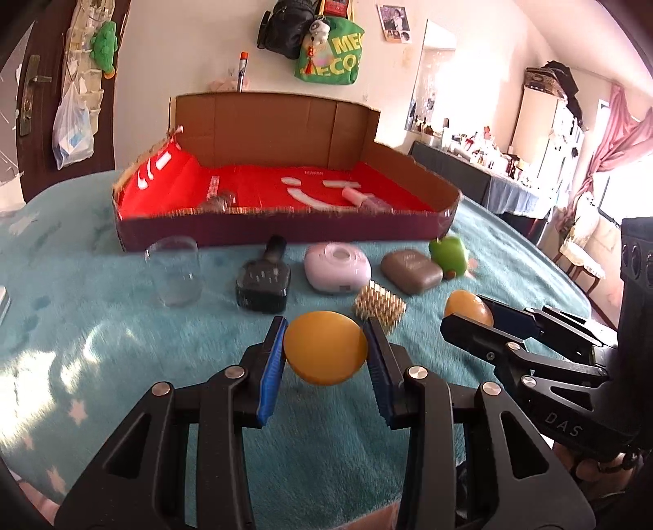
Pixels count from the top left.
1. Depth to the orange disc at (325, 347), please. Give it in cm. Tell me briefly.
It's about 10.2 centimetres away.
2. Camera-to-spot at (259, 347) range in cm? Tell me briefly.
It's about 9.5 centimetres away.
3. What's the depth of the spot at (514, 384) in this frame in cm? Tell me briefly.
The camera is 7.8 centimetres from the spot at (514, 384).
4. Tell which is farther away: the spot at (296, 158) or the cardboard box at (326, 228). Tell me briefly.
The spot at (296, 158) is more distant.
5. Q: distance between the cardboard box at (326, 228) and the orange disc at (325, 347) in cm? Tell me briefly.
It's about 14.2 centimetres.
